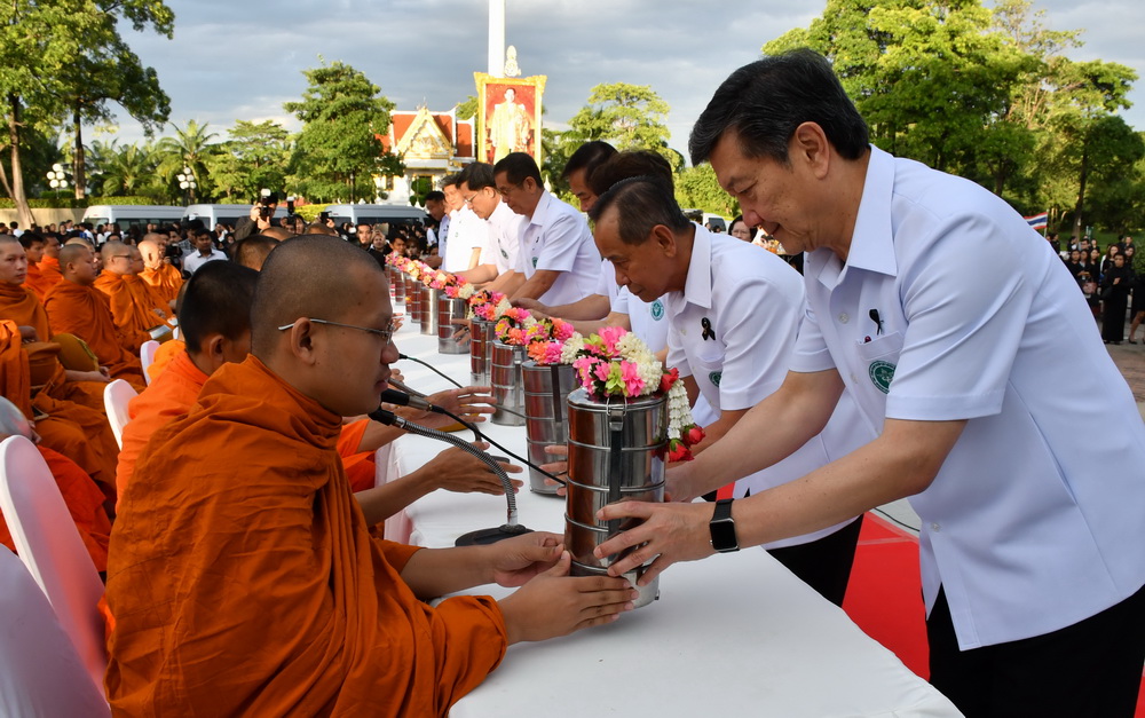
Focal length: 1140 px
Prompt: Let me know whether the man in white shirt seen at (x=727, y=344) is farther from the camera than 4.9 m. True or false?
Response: false

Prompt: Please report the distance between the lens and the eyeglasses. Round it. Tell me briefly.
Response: About 1.6 m from the camera.

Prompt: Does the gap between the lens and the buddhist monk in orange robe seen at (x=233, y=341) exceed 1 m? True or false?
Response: true

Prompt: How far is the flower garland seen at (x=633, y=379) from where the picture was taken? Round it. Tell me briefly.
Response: Close to 1.6 m.

